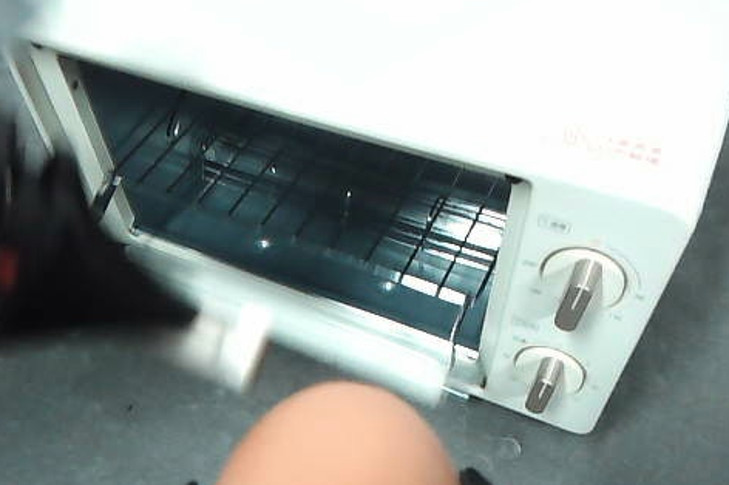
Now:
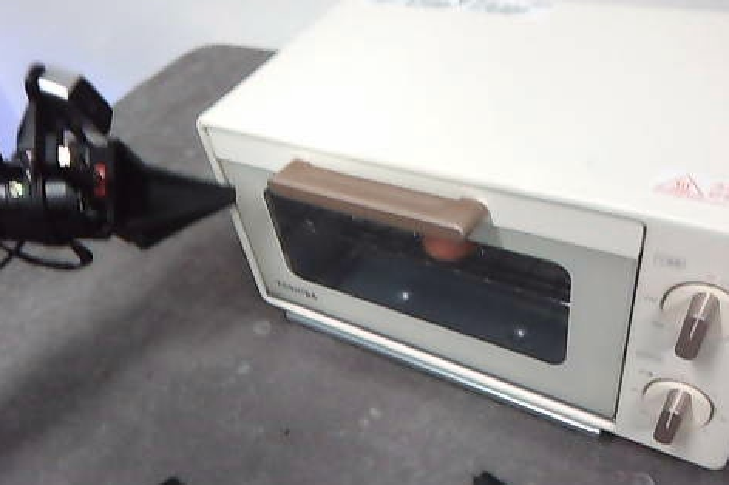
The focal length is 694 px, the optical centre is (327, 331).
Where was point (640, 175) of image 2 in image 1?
[524, 124]
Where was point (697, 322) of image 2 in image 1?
[580, 292]
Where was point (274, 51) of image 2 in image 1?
out of view
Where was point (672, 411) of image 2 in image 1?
[546, 382]
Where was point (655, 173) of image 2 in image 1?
[540, 123]
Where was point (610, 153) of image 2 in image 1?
[491, 97]
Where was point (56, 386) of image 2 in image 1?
out of view
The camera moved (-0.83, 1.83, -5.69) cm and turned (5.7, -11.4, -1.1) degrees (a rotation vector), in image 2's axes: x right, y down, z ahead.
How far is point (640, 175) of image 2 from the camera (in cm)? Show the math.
Same point in image 1: (524, 124)
Lens distortion: small
Corrected for the turn = (524, 124) rotated by (-5.7, 11.4, 1.1) degrees = (681, 189)
Disparity in x = 681 - 640 = 41 px
Pixels from centre = 681 - 327 = 354 px
Depth = (focal length × move right - pixels from centre × move ahead) / disparity = (694 × (-0.83) - 354 × (-5.69)) / 41 = (-576.02 - (-2014.26)) / 41 = 1438.24 / 41 = 35.1 cm
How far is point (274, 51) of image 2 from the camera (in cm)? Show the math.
Same point in image 1: out of view, so can't triangulate
Estimated depth ≈ 97.6 cm
